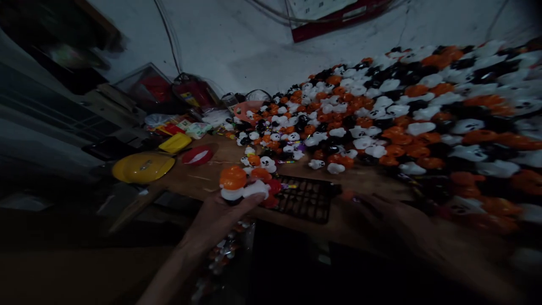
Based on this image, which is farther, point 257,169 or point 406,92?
point 406,92

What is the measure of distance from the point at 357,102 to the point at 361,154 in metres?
0.208

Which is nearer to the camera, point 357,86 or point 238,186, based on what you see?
point 238,186

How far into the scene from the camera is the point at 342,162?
0.365 metres

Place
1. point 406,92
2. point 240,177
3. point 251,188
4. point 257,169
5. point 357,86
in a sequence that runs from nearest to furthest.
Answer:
point 240,177 < point 251,188 < point 257,169 < point 406,92 < point 357,86

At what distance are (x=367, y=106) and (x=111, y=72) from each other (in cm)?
201.7

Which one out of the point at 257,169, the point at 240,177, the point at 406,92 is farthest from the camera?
the point at 406,92

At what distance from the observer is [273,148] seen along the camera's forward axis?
1.572 feet

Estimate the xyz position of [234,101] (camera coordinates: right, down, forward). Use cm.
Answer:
(-23.7, -40.1, 80.2)

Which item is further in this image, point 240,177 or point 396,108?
point 396,108

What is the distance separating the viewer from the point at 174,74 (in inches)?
37.94

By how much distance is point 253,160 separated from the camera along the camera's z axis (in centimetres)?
35.9

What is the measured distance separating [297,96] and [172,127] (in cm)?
86.6

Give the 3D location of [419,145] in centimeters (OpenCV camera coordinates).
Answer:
(32.9, -1.8, 30.1)

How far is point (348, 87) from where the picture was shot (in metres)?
0.434

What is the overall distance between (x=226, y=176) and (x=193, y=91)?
119.8 centimetres

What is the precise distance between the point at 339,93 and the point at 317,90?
124 mm

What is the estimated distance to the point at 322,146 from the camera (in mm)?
417

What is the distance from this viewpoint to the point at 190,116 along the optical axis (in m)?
0.998

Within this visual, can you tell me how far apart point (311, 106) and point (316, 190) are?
377 mm

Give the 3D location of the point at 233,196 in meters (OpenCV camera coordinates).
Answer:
(-0.058, 0.086, 0.190)

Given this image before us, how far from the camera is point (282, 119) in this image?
0.498m

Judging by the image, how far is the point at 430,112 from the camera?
0.305 m
